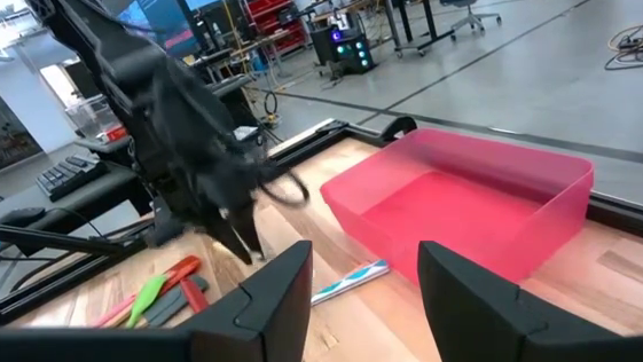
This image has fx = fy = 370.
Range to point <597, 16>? 3.59 m.
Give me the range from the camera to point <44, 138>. 4.74 m.
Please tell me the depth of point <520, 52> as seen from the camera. 3.52 m.
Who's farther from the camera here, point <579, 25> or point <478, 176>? Point <579, 25>.
